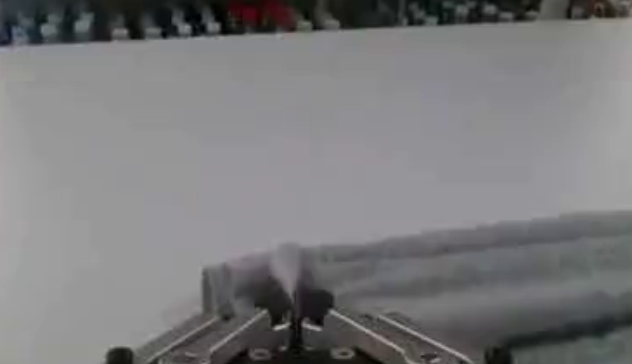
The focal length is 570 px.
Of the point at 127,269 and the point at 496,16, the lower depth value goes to the point at 127,269.
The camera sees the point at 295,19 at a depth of 141.5 centimeters.
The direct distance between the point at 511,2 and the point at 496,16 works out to 15.0 centimeters.
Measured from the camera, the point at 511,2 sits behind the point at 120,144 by 127.6 centimeters.
